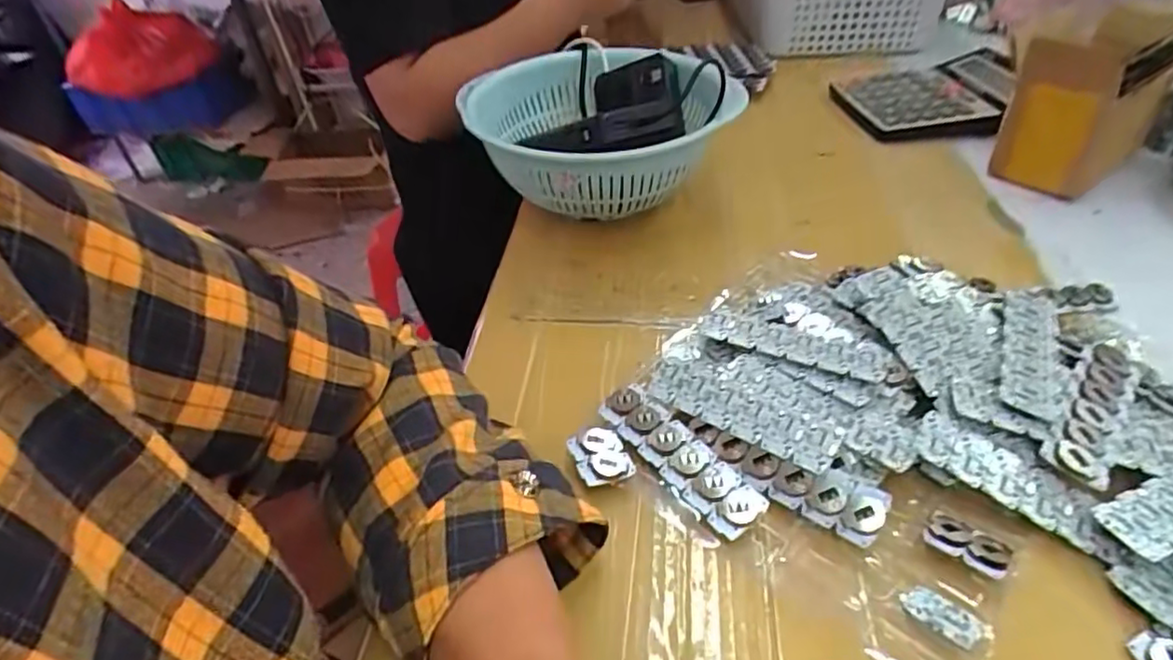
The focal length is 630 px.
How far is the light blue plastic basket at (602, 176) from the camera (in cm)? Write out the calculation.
Edge pixels: (491, 161), (747, 91)
Physical size ≈ 23.0 cm
Apparent size = √((747 - 491)² + (161 - 91)²) = 265 px
Distance from the camera = focal length × physical size / apparent size = 630 × 23.0 / 265 = 54.7 cm
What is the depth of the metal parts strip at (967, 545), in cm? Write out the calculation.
Edge pixels: (926, 522), (1010, 566)
Physical size ≈ 4.5 cm
Apparent size = √((1010 - 926)² + (566 - 522)²) = 95 px
Distance from the camera = focal length × physical size / apparent size = 630 × 4.5 / 95 = 29.8 cm
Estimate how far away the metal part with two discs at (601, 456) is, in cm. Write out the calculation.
Edge pixels: (586, 429), (615, 484)
Physical size ≈ 3.5 cm
Apparent size = √((615 - 586)² + (484 - 429)²) = 62 px
Distance from the camera = focal length × physical size / apparent size = 630 × 3.5 / 62 = 35.6 cm
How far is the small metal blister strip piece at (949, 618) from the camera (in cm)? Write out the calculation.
Edge pixels: (905, 591), (983, 640)
Physical size ≈ 4.1 cm
Apparent size = √((983 - 905)² + (640 - 591)²) = 92 px
Distance from the camera = focal length × physical size / apparent size = 630 × 4.1 / 92 = 28.1 cm
